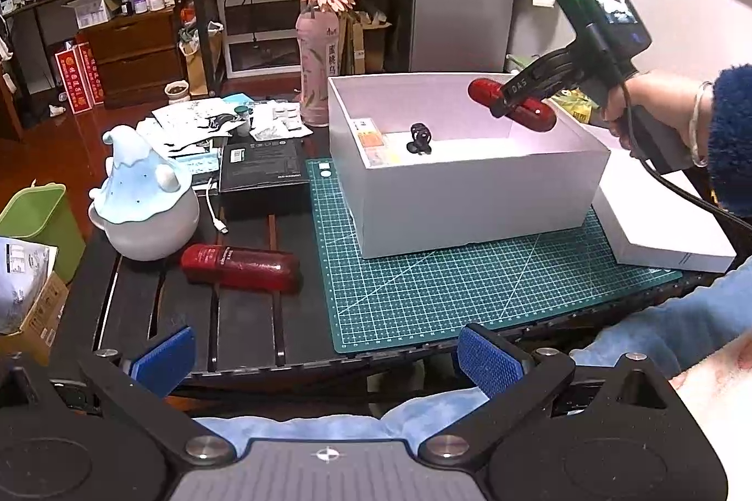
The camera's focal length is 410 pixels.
Which side of the image would the bottle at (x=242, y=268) move toward on its way to the white box at (x=493, y=179), the left or the right?

Right

What horizontal direction, left or right, takes the black clip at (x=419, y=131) to the bottle in this picture?

Left

If the gripper fingers can only open to 20 millimeters, is the bottle too wide to fit between them? True or false?

True

Which way, up or down in the image, would the bottle have to slide to end up at the black clip?

Up

Using the bottle as the anchor, which vertical direction in the image is the white box at (x=493, y=179)? Answer up or down.

Up

